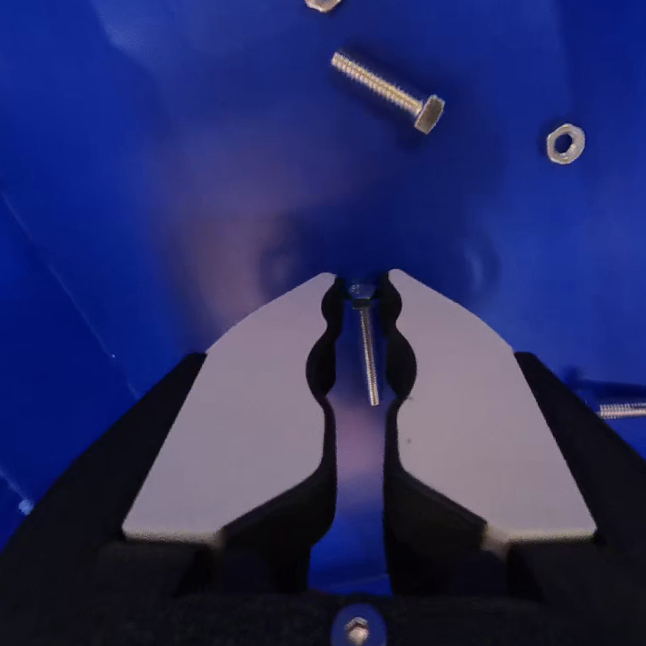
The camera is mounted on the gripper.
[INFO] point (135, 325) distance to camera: 16.1 cm
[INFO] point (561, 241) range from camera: 13.4 cm
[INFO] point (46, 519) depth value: 6.9 cm
